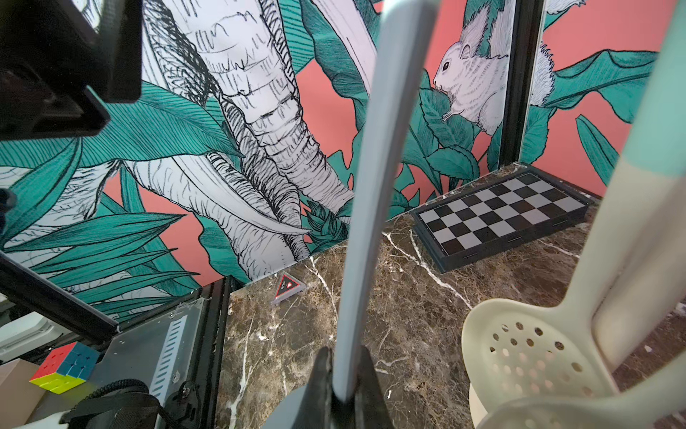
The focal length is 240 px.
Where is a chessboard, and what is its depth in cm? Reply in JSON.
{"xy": [518, 209], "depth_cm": 40.7}
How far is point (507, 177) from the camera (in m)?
0.467
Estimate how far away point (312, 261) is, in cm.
51.7
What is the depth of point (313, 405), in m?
0.065
